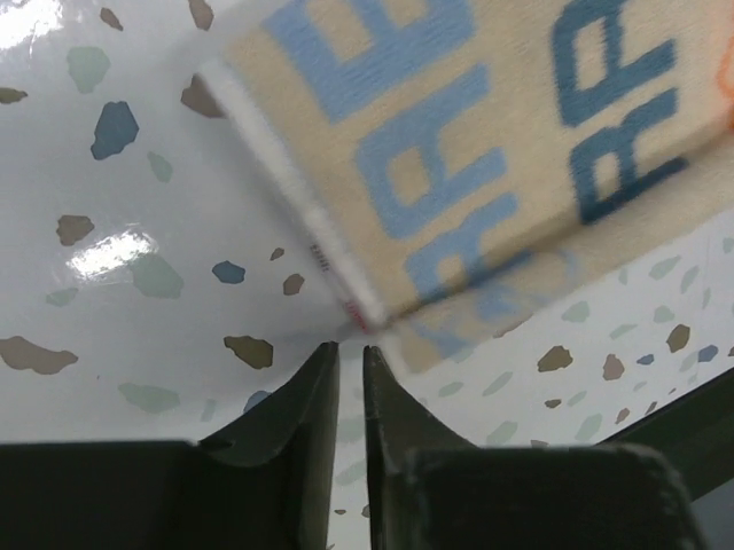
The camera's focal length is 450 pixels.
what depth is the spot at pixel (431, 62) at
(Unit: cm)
around 12 centimetres

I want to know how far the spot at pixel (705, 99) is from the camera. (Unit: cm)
around 14 centimetres

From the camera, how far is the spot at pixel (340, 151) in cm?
around 12 centimetres

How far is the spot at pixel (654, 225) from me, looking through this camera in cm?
around 16 centimetres

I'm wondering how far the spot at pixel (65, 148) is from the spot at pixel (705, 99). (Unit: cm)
around 19 centimetres

